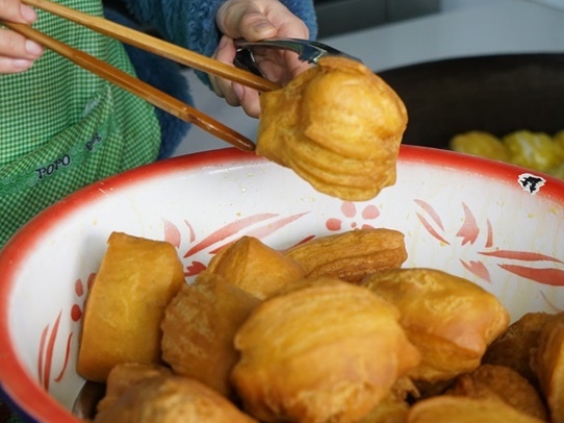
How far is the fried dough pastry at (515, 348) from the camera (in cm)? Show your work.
Opposite edges: (545, 312), (531, 381)
Real size ~ 4.1 cm
Size in the image = sqrt((545 - 531)**2 + (381 - 312)**2) = 70 px
Focal length ~ 1000 px
Distance from the camera = focal length * real size / size in the image = 1000 * 4.1 / 70 = 58.6 cm
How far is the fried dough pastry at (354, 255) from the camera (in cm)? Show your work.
Opposite edges: (293, 261), (404, 237)
Real size ~ 7.4 cm
Size in the image = sqrt((404 - 293)**2 + (261 - 237)**2) = 114 px
Distance from the camera = focal length * real size / size in the image = 1000 * 7.4 / 114 = 64.9 cm
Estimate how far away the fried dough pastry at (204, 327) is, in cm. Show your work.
Opposite edges: (221, 278), (190, 378)
Real size ~ 5.5 cm
Size in the image = sqrt((221 - 190)**2 + (378 - 278)**2) = 105 px
Distance from the camera = focal length * real size / size in the image = 1000 * 5.5 / 105 = 52.4 cm
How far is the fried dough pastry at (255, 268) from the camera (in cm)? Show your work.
Opposite edges: (221, 249), (291, 285)
Real size ~ 4.6 cm
Size in the image = sqrt((291 - 221)**2 + (285 - 249)**2) = 79 px
Distance from the camera = focal length * real size / size in the image = 1000 * 4.6 / 79 = 58.2 cm
